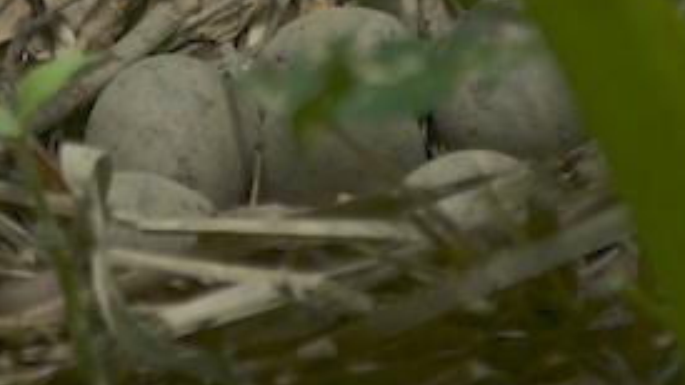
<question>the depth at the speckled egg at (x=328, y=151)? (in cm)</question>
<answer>About 61.9 cm.</answer>
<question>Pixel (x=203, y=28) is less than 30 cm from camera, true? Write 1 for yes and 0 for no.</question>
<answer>0</answer>
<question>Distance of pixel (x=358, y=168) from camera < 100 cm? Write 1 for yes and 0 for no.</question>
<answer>1</answer>
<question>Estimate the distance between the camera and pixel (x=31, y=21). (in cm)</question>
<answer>About 67.5 cm.</answer>
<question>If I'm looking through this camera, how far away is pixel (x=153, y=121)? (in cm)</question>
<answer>About 61.9 cm.</answer>
